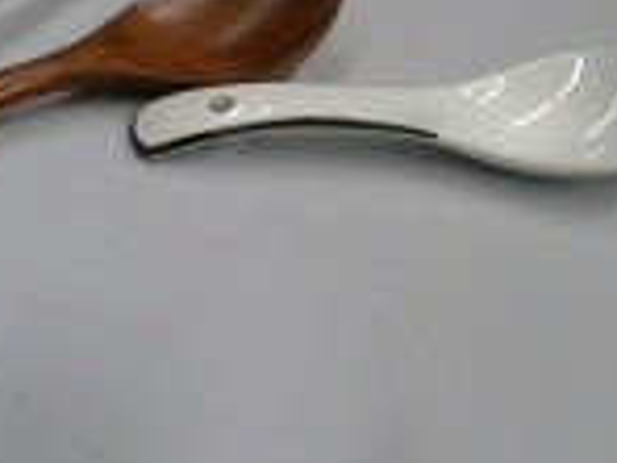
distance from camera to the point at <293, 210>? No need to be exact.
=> 21 cm
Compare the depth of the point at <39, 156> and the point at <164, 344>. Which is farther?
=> the point at <39, 156>
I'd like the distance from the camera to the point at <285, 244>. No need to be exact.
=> 20 cm
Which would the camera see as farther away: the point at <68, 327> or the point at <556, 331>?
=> the point at <556, 331>
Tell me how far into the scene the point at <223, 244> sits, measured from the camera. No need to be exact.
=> 19 cm
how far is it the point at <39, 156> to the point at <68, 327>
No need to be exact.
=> 5 cm
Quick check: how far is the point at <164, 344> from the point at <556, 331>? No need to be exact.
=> 8 cm
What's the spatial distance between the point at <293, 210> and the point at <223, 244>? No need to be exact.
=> 2 cm
